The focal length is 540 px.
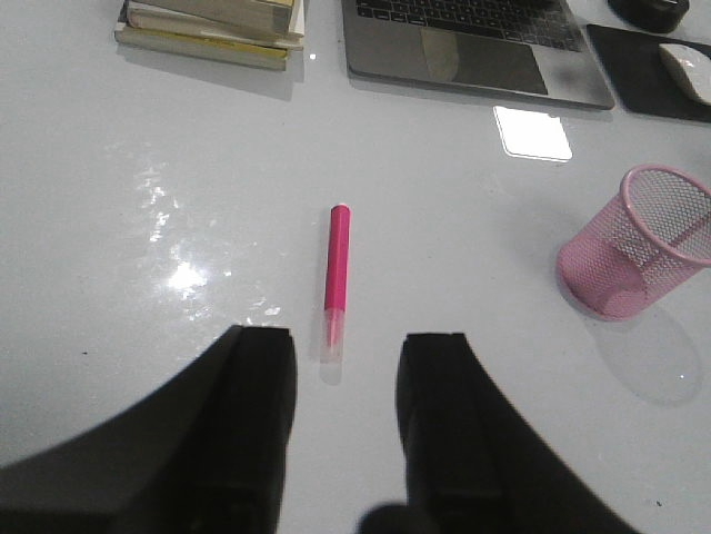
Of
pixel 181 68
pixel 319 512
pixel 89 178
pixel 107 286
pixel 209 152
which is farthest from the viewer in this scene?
pixel 181 68

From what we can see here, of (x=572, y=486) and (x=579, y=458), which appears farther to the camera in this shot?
(x=579, y=458)

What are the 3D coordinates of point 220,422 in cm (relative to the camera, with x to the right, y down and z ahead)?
(-2.1, 2.8, 8.7)

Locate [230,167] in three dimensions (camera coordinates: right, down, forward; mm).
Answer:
(-104, -62, 451)

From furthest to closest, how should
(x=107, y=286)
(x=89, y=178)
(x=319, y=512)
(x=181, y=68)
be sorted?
(x=181, y=68) → (x=89, y=178) → (x=107, y=286) → (x=319, y=512)

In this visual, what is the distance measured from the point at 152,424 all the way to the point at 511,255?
0.42m

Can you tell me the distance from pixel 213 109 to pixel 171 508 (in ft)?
1.48

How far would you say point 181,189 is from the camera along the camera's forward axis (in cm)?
42.7

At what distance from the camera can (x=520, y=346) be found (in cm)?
41.6

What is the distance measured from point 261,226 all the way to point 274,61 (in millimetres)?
185

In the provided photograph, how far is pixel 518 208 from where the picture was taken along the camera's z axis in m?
0.50

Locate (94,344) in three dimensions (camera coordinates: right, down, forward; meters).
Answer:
(-0.165, 0.064, 0.346)

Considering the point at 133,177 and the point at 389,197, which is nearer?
the point at 133,177

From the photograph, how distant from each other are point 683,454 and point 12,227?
501 mm

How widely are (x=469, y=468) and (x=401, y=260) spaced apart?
0.36 m

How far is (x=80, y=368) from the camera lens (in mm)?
336

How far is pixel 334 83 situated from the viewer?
538 millimetres

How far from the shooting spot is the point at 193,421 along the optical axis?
0.258 feet

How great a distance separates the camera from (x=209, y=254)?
0.40 meters

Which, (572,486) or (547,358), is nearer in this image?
(572,486)

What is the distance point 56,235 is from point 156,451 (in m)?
0.36

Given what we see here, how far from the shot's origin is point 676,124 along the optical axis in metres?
0.63

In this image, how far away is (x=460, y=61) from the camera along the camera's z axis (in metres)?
0.59
